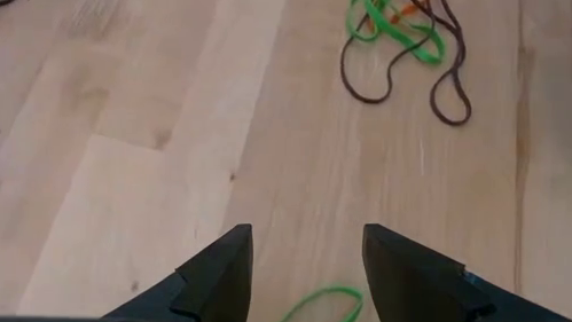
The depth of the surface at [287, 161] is 9.5 in.
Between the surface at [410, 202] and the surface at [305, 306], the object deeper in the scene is the surface at [410, 202].
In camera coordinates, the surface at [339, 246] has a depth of 8.9 in.
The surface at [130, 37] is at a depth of 10.1 in.
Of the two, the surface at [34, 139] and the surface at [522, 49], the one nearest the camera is the surface at [34, 139].
